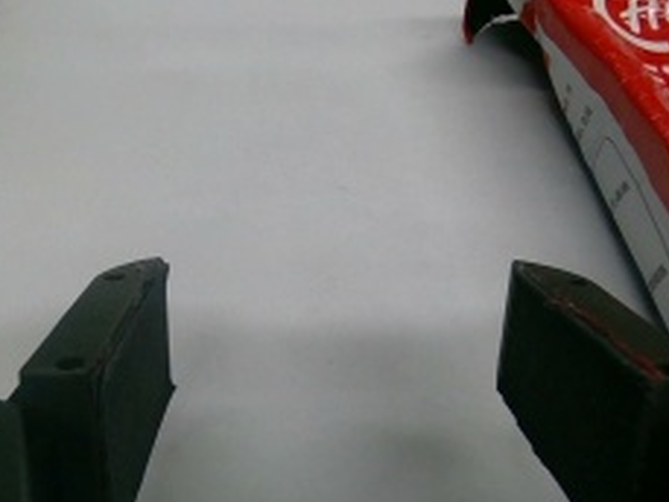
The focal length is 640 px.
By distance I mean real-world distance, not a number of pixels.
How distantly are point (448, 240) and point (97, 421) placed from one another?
97 millimetres

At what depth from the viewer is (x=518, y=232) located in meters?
0.150

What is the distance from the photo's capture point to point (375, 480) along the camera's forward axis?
0.111 m

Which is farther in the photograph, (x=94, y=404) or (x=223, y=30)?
(x=223, y=30)

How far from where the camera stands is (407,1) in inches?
8.09

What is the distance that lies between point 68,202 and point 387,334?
7.9cm

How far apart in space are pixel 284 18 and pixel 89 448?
158 millimetres

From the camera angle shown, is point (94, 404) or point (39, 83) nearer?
point (94, 404)

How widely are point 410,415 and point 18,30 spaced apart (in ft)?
0.515

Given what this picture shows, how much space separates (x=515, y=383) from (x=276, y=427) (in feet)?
0.146

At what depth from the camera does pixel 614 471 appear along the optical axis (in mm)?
73

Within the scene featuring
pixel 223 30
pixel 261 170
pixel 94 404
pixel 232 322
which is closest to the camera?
pixel 94 404

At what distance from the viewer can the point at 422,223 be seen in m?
0.149

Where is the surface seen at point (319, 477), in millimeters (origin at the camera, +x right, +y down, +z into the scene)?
(-3, 40, 110)

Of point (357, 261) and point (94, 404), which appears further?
point (357, 261)

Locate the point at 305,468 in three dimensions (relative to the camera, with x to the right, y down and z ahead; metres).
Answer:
(-0.005, 0.039, 0.111)

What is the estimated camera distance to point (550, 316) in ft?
0.272

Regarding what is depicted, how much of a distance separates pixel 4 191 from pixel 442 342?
0.346 ft

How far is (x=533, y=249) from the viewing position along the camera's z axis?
0.483 feet

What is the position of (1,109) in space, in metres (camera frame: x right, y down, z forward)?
(-0.087, -0.037, 0.160)

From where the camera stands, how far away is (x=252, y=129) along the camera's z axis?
16.3 centimetres

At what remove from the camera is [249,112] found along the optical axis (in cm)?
16.8

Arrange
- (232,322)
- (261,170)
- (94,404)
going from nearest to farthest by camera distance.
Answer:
1. (94,404)
2. (232,322)
3. (261,170)
